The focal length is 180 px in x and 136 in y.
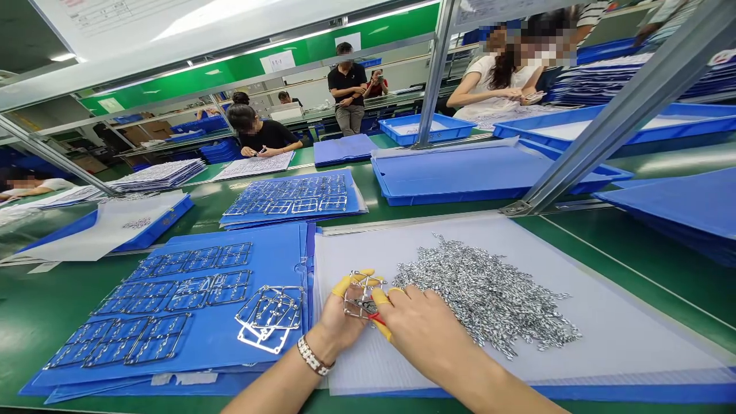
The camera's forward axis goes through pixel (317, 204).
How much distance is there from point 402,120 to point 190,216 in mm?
1563

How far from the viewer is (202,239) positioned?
58.5 centimetres

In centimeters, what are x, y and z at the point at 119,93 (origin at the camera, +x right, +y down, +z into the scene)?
(-265.5, -197.5, 239.6)

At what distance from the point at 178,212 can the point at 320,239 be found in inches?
28.98

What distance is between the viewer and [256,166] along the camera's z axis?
1160 millimetres

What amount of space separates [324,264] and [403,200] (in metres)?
0.350

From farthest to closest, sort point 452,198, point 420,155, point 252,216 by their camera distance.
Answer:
1. point 420,155
2. point 252,216
3. point 452,198

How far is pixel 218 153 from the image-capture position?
303.0cm

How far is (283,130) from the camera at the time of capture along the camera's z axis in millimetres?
1323

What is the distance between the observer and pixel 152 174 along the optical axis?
1243 mm

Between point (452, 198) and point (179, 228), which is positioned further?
point (179, 228)

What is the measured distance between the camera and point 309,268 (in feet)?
1.400

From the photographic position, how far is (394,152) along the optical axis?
771mm

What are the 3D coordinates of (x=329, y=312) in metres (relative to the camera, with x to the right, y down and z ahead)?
(0.019, 0.218, 0.270)

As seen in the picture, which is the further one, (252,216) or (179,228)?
(179,228)

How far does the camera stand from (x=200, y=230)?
0.805 metres

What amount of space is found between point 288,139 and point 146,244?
1224 mm

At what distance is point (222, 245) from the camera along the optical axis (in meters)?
0.532

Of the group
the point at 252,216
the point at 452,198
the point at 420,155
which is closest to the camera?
the point at 452,198

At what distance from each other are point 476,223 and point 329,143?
972 mm

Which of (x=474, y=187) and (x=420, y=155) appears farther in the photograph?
(x=420, y=155)

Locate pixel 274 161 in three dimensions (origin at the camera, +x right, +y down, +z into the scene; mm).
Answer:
(-283, -378, 1195)

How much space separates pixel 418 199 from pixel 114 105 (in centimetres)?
390.6
